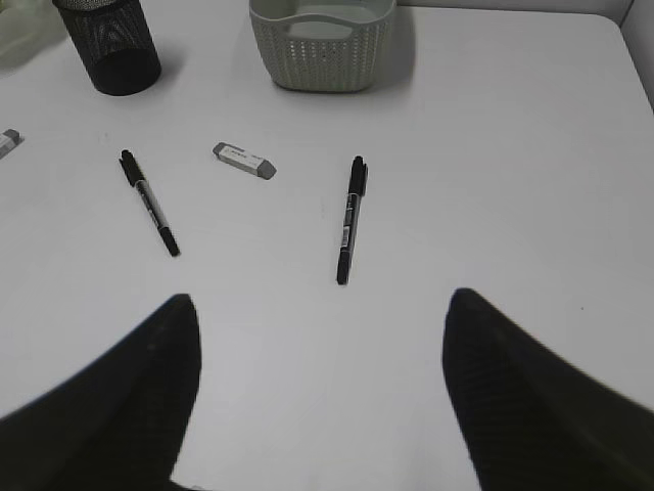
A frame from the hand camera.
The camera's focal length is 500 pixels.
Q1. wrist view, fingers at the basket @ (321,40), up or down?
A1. up

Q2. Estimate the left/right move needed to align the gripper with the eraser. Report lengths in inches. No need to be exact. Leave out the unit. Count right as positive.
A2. -3

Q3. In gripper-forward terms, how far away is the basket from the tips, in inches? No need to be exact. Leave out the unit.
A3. 16

